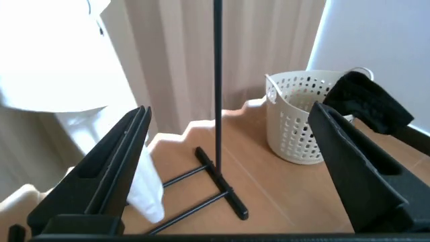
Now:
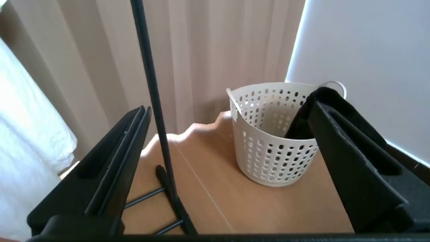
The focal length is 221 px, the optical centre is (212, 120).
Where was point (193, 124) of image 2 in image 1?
[222, 110]
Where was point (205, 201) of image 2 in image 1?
[244, 177]
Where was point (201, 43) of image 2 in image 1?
[236, 35]
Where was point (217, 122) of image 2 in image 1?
[243, 108]
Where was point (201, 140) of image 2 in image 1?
[232, 125]
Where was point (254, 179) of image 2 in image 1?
[286, 158]
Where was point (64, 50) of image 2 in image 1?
[126, 41]
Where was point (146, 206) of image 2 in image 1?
[191, 181]
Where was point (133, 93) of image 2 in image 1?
[177, 80]
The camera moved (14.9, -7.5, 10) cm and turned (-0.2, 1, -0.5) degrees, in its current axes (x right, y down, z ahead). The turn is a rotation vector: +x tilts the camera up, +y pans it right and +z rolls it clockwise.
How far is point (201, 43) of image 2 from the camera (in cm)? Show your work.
Same point in image 1: (236, 35)
Lens distortion: small
Corrected for the turn = (236, 35) rotated by (0.2, -1, 0.5) degrees = (233, 34)
Parallax in x = 233 - 201 = 32 px
Pixels from centre = 233 - 212 = 21 px
Depth = (focal length * move right - pixels from centre * move ahead) / parallax = (221 * 14.9 - 21 * 10) / 32 = (3292.9 - 210) / 32 = 3082.9 / 32 = 96.3 cm
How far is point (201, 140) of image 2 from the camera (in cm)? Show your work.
Same point in image 1: (232, 125)
Lens distortion: small
Corrected for the turn = (232, 125) rotated by (0.2, -1, 0.5) degrees = (228, 124)
Parallax in x = 228 - 201 = 27 px
Pixels from centre = 228 - 212 = 16 px
Depth = (focal length * move right - pixels from centre * move ahead) / parallax = (221 * 14.9 - 16 * 10) / 27 = (3292.9 - 160) / 27 = 3132.9 / 27 = 116.0 cm
